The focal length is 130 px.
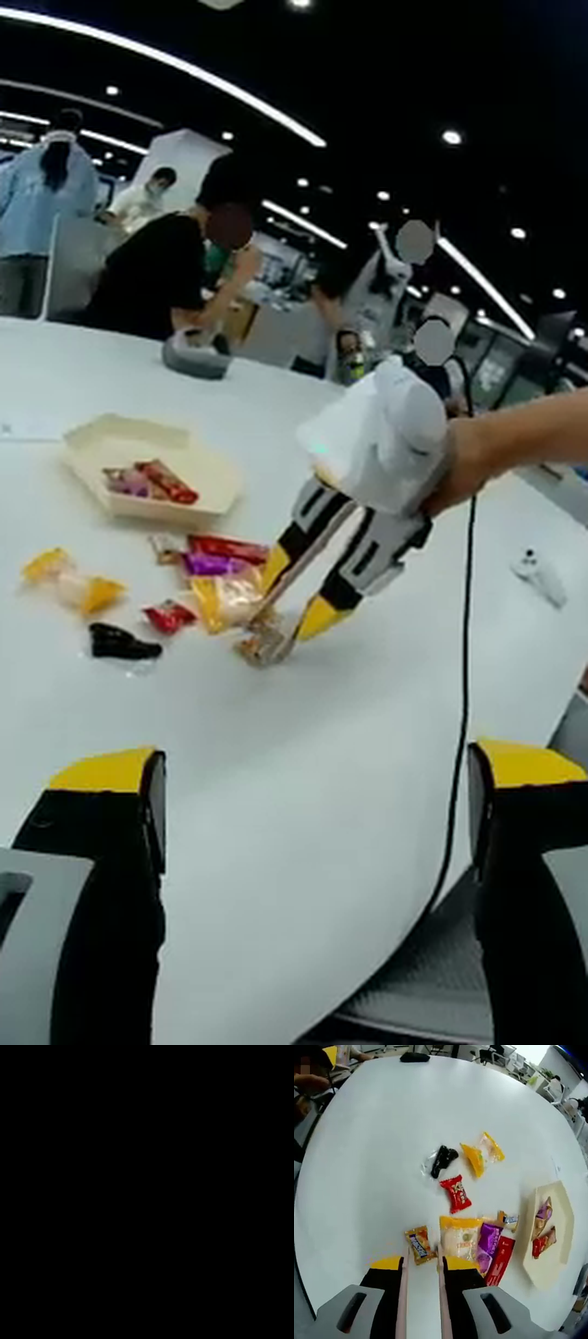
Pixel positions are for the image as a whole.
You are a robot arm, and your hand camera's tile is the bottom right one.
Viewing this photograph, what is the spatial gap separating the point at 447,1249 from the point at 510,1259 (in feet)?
0.367

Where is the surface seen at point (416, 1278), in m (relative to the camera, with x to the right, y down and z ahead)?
(-0.028, 0.108, 0.135)

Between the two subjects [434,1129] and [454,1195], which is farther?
[434,1129]

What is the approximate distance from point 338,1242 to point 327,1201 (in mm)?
62

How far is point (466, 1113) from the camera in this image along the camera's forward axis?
20.9 cm

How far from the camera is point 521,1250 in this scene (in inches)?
6.56

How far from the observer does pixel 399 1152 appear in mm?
168

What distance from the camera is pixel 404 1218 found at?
15.0 centimetres

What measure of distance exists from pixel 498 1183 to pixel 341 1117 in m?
0.308

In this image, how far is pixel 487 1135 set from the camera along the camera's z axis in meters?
0.187

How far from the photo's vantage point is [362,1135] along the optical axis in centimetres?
16.4

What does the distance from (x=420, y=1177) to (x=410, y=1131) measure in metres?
0.079

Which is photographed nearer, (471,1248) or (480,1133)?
(471,1248)

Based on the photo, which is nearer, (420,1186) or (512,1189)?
(420,1186)

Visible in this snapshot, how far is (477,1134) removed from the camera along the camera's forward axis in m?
0.200

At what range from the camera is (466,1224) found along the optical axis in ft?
0.488

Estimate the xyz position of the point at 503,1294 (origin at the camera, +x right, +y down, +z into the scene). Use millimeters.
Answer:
(37, 54, 48)
